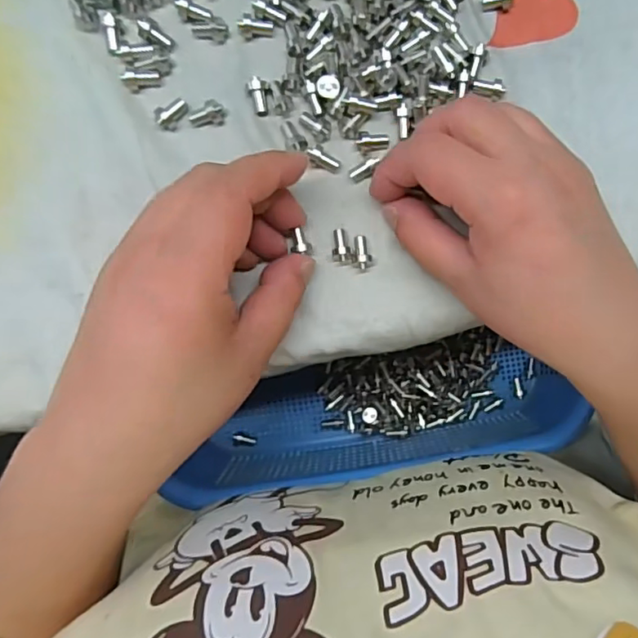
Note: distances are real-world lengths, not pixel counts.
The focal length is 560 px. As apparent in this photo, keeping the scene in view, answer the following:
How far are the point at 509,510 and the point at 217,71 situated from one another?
9.35 inches

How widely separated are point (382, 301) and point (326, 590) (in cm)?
12.2

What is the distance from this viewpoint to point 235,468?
40.4 cm

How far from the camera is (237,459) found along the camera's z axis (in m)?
0.406

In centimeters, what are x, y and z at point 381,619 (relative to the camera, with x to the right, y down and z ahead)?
(2.5, 11.0, 20.7)

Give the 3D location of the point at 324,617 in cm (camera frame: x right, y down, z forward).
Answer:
(0.5, 10.9, 20.9)

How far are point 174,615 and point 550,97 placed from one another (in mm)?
273

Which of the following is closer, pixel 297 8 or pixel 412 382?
pixel 297 8

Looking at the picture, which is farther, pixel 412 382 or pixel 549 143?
pixel 412 382

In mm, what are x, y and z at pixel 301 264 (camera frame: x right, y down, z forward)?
(-4, -24, 249)

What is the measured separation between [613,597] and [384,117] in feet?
0.741

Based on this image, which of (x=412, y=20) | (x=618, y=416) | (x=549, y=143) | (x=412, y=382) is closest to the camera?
(x=549, y=143)

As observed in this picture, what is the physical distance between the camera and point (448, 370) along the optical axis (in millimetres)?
391

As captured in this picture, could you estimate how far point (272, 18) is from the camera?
26.1 centimetres

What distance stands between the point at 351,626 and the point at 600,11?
0.295 metres

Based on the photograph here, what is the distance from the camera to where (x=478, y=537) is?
8.77 inches

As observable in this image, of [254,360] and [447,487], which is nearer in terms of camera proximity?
[254,360]

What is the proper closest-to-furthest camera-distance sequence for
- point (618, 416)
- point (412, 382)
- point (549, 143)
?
point (549, 143)
point (618, 416)
point (412, 382)

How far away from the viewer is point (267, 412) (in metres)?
0.414

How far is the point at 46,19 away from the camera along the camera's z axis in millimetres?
272

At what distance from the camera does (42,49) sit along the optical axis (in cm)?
27.4

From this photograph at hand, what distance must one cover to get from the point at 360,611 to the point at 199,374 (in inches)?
4.15

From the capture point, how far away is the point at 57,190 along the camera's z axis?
0.273 metres
